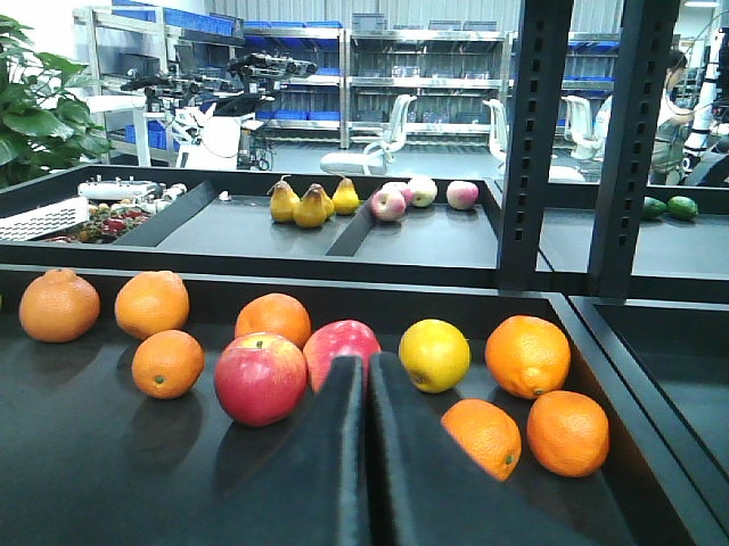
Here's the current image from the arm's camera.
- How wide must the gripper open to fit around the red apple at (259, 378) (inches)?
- It measures about 3.6 inches.
